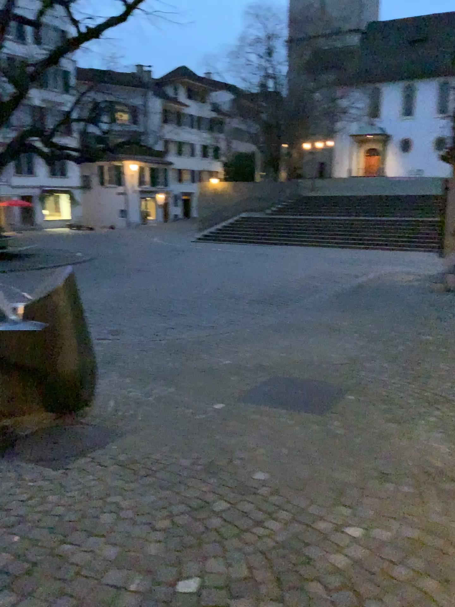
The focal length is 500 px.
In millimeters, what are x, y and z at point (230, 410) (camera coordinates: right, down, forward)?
(27, 920, 4082)

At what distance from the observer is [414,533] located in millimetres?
2311

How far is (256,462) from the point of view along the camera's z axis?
3107mm

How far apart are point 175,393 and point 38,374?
1.21 meters

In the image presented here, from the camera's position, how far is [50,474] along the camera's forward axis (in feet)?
9.82

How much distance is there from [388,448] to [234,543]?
1.43 metres

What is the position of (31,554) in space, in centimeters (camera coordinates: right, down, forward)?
(-85, 112, 218)

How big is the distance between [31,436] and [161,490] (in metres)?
1.41

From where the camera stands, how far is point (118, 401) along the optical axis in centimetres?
440

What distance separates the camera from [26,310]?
401 cm

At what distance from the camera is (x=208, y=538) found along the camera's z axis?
2285 mm

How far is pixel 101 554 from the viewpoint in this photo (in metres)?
2.16

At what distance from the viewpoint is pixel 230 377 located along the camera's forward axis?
4934mm

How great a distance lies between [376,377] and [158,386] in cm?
205

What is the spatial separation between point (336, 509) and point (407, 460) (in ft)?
2.54

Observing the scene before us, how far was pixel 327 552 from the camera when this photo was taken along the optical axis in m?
2.19

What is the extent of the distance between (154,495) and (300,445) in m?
1.11

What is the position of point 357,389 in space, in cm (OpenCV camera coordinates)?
(116, 81, 444)
